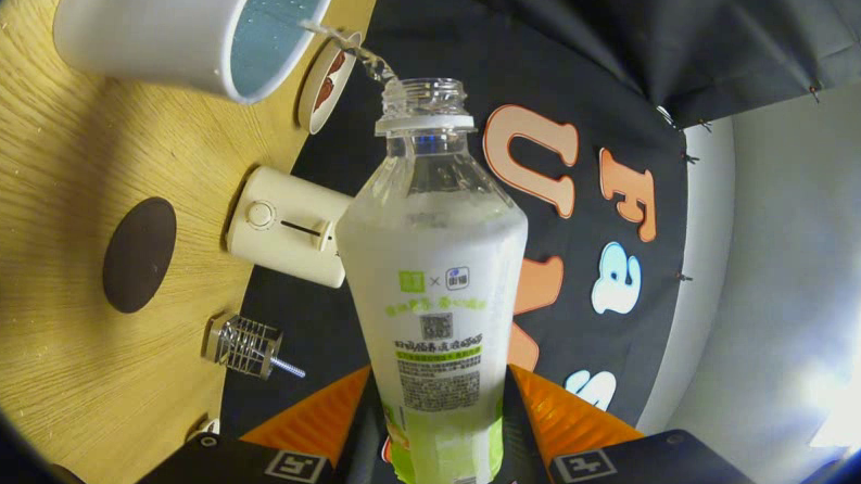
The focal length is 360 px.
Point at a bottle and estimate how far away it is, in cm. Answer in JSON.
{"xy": [432, 225], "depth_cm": 8.7}
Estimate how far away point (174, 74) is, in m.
0.06
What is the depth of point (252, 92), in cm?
8.7
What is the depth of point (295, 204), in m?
0.36
